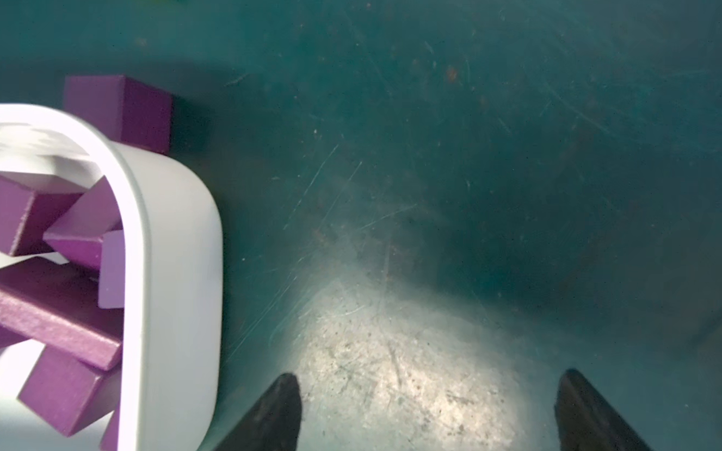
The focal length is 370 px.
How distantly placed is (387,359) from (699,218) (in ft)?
0.51

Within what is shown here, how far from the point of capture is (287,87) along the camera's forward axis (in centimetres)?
18.9

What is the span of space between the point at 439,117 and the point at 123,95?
14.3cm

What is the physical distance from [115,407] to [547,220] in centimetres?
21.8

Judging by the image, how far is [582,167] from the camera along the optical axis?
15.5 centimetres

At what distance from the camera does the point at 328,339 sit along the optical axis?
0.18 meters

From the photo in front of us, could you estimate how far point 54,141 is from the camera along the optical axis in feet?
0.54

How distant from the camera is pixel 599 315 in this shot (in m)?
0.15

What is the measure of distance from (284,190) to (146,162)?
2.24 inches

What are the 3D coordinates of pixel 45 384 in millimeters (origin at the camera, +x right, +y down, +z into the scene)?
(-131, 62, 186)

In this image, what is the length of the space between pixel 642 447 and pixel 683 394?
0.12m

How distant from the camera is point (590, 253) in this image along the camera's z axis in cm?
15.5

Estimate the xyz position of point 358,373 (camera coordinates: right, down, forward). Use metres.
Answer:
(0.001, 0.064, 0.182)

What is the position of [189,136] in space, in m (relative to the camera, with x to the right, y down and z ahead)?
(-0.086, -0.044, 0.201)

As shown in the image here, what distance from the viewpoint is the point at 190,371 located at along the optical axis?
0.545ft

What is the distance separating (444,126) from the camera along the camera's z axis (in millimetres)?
170

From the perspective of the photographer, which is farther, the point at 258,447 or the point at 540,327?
the point at 540,327

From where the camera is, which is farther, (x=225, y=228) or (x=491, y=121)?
(x=225, y=228)

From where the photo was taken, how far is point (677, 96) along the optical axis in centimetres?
14.4

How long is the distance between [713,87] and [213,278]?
0.24m

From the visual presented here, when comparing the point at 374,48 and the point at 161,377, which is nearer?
the point at 161,377
